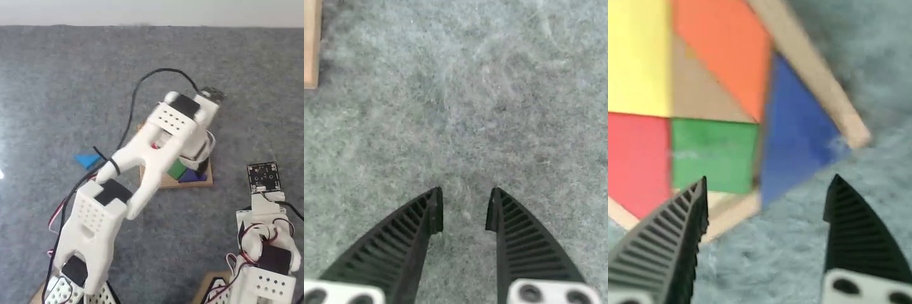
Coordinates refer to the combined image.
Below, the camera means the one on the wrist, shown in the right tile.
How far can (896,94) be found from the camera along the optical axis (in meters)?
0.119

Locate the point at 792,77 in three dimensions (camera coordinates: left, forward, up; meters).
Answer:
(-0.011, 0.114, 0.026)

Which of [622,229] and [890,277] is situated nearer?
[890,277]

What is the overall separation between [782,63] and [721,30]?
2.4cm

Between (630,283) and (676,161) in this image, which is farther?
(676,161)

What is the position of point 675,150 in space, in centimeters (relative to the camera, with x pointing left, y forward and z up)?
(3.5, 13.0, 0.1)

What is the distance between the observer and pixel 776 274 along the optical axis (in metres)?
0.186

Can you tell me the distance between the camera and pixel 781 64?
11.2 centimetres

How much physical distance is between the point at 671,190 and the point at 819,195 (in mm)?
68

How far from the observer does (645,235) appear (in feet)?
0.297

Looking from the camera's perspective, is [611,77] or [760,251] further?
[760,251]

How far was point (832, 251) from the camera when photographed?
0.088 meters

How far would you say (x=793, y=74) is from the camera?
0.114m

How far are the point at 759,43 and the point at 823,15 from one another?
0.022m

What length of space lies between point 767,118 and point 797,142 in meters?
0.017

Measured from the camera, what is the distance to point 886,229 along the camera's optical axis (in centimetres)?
9.6

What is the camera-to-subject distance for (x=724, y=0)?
0.326ft

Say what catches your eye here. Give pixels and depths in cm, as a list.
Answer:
- bare brown triangle [703, 85]: 11.4 cm
- tray [811, 64]: 11.1 cm
